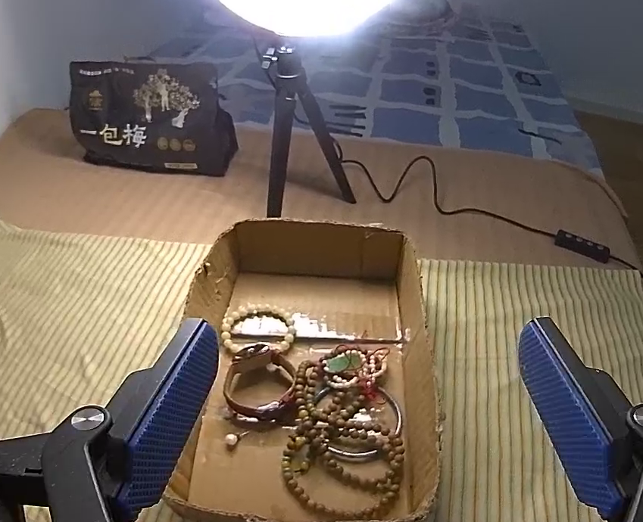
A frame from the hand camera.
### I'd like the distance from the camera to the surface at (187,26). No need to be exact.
115 centimetres

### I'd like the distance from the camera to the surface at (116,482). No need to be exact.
7 centimetres

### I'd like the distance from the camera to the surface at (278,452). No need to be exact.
31 centimetres

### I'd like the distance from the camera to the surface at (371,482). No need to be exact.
29 centimetres

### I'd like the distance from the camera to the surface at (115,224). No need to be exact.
51 centimetres

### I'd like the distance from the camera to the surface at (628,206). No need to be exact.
110 centimetres

